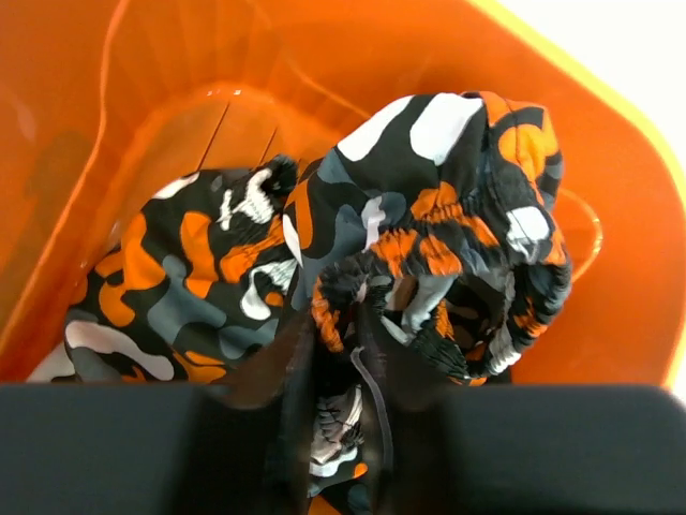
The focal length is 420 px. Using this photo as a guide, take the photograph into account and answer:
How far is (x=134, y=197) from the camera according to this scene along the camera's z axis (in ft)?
0.799

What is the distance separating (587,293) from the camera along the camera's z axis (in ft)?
0.701

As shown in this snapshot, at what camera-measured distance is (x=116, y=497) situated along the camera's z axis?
0.113 feet

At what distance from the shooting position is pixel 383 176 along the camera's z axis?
0.436ft

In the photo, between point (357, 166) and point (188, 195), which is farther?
point (188, 195)

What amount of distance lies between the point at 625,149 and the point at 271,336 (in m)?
0.164

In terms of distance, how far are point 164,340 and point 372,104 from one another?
162 millimetres

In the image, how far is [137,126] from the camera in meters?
0.234

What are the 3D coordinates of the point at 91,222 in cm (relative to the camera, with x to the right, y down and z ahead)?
(-14.0, -2.1, 22.9)

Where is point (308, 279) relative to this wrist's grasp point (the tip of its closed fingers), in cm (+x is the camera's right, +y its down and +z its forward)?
(-1.1, -1.3, -0.3)

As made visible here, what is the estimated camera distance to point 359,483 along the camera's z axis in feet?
0.692

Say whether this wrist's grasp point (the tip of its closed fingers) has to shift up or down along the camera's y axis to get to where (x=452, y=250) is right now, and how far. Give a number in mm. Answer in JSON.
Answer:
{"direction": "up", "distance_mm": 22}

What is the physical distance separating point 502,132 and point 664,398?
0.104 metres

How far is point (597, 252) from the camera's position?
21.0 centimetres

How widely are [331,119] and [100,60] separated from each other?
12.7 cm

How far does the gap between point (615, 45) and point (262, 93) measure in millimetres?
300

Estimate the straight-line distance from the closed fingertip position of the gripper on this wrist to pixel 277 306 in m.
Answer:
0.063

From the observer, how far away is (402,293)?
0.126 metres

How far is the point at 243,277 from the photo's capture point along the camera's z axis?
199 mm

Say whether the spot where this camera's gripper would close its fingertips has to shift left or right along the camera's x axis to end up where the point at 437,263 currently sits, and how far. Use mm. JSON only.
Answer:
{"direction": "right", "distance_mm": 28}

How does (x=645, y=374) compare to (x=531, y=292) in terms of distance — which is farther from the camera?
(x=645, y=374)

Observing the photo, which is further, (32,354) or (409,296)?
(32,354)

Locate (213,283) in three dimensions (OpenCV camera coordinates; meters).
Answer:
(-0.063, 0.011, 0.201)

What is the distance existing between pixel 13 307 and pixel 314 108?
0.187 m

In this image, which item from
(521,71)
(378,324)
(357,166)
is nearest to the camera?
(378,324)

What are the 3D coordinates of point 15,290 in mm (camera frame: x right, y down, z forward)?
(-150, 13, 188)

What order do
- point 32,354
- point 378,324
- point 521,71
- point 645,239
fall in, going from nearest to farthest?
1. point 378,324
2. point 521,71
3. point 645,239
4. point 32,354
